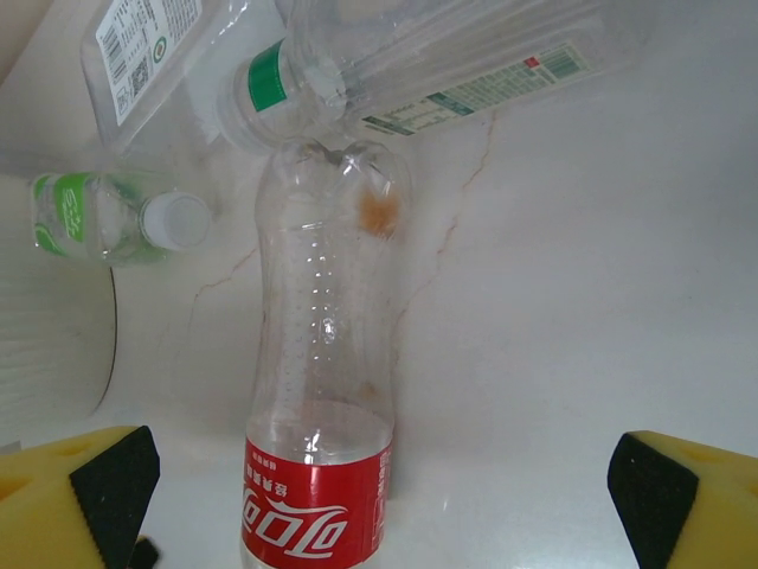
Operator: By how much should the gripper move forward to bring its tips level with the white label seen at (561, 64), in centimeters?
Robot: 8.1 cm
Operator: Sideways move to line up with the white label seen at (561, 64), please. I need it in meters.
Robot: right: 0.052 m
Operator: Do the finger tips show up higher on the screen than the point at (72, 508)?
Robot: yes
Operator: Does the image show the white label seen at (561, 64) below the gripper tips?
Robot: no
